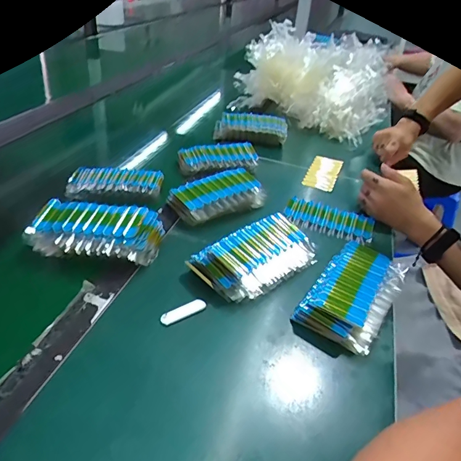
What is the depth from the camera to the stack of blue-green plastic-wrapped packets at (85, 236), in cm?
57.1
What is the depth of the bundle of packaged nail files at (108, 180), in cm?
72.3
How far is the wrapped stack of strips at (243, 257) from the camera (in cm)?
56.8
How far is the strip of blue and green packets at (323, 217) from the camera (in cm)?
70.4
